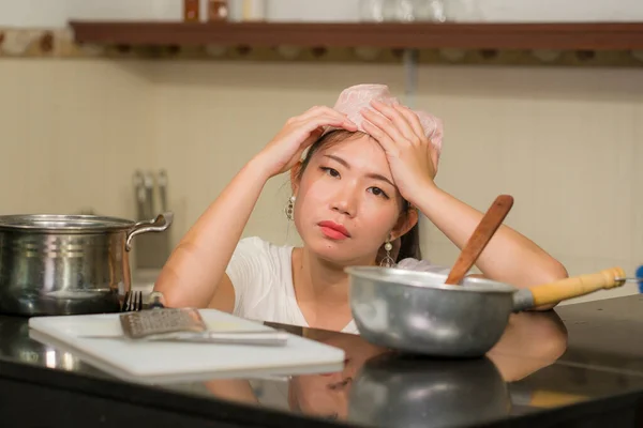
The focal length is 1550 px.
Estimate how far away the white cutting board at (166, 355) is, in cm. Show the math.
Edges: (28, 321), (343, 366)
Actual size ~ 30.2 cm
Size in the image = sqrt((343 - 28)**2 + (366 - 321)**2) = 318 px
Depth = focal length * actual size / size in the image = 1550 * 30.2 / 318 = 147.2 cm
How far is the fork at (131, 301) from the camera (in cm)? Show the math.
Edges: (132, 290), (132, 311)
Actual size ~ 2.4 cm
Size in the image = 311 - 290 = 21 px
Depth = focal length * actual size / size in the image = 1550 * 2.4 / 21 = 177.1 cm
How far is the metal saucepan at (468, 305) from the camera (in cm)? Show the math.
Edges: (349, 279), (626, 280)
Actual size ~ 26.8 cm
Size in the image = sqrt((626 - 349)**2 + (280 - 279)**2) = 277 px
Depth = focal length * actual size / size in the image = 1550 * 26.8 / 277 = 150.0 cm
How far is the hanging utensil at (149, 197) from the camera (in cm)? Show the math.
Edges: (148, 171), (150, 218)
Actual size ~ 11.7 cm
Size in the image = sqrt((150 - 148)**2 + (218 - 171)**2) = 47 px
Depth = focal length * actual size / size in the image = 1550 * 11.7 / 47 = 385.9 cm
